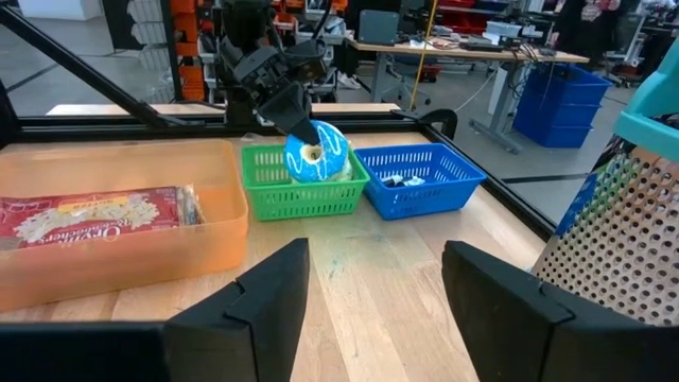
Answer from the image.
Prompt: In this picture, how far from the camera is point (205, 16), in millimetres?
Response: 2131 millimetres

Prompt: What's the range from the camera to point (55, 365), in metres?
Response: 0.036 metres

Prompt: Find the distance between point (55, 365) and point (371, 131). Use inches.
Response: 26.7 inches

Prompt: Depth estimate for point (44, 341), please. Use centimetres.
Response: 3.5 centimetres

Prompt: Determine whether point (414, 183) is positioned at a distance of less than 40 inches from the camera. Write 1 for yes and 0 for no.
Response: 1

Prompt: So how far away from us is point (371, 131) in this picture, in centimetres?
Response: 69.3 centimetres

